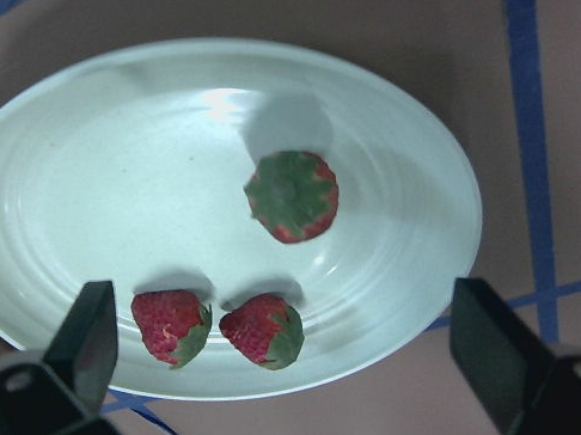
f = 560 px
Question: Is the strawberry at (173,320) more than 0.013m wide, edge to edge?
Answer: Yes

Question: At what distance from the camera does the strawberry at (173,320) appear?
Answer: 0.235m

